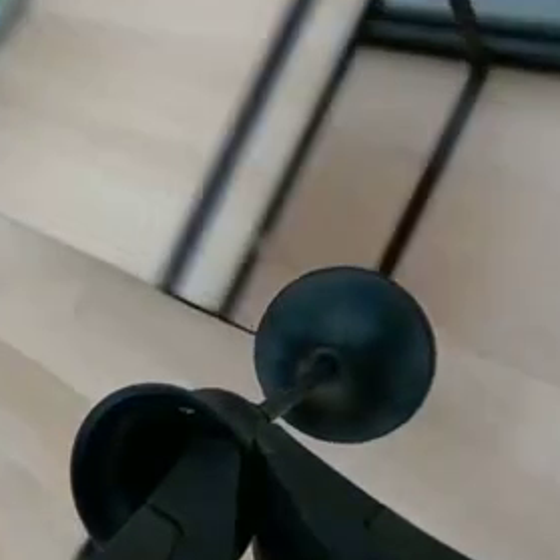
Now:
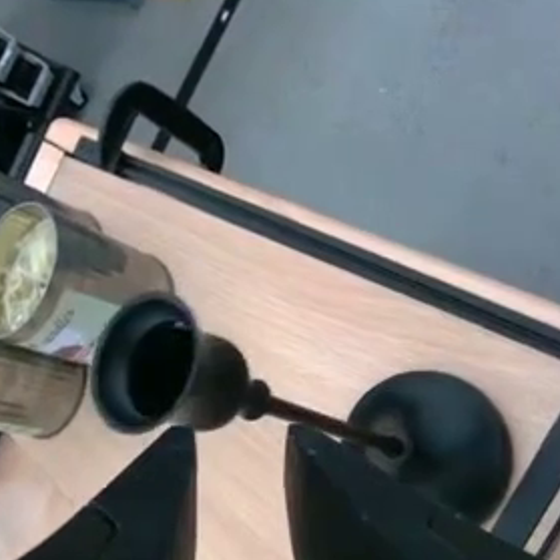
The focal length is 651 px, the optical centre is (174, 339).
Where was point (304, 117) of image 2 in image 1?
hidden
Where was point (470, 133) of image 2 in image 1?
hidden
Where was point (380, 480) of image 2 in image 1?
on the gripper
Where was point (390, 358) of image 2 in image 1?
out of view
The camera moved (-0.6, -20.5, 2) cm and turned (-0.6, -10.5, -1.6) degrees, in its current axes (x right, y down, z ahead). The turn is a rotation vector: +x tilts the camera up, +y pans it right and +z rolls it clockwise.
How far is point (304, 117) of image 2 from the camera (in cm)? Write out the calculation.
Match in image 1: hidden, so can't triangulate
Depth ≈ 161.2 cm
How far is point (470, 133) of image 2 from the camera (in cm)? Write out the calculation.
Match in image 1: hidden, so can't triangulate
Depth ≈ 130.8 cm
